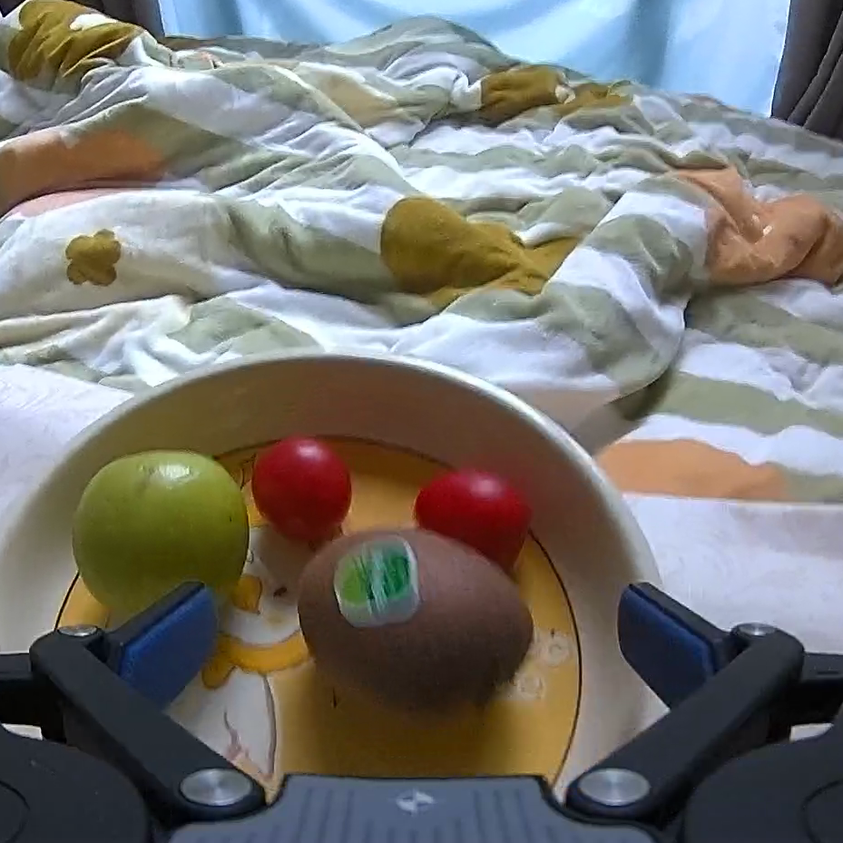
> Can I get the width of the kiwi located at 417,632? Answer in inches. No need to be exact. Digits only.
2
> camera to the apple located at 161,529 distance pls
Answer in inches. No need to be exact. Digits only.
7
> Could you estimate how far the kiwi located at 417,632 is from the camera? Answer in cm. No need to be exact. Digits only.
15
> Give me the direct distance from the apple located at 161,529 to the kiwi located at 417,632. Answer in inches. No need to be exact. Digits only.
3
